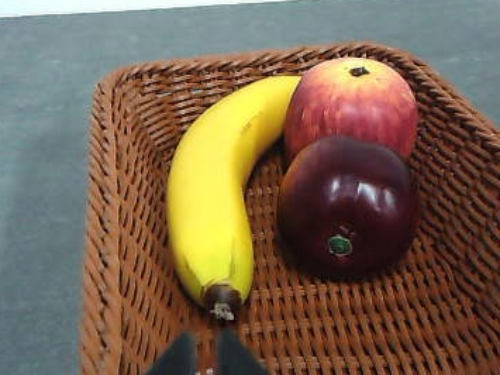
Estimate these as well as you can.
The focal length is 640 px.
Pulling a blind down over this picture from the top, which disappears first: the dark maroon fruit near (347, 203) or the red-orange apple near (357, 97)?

The red-orange apple.

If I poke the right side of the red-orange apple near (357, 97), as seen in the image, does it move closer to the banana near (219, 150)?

Yes.

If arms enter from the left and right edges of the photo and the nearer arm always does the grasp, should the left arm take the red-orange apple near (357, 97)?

No.

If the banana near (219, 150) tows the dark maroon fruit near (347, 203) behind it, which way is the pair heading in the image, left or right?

Left.

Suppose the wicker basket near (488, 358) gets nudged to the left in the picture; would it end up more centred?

Yes.

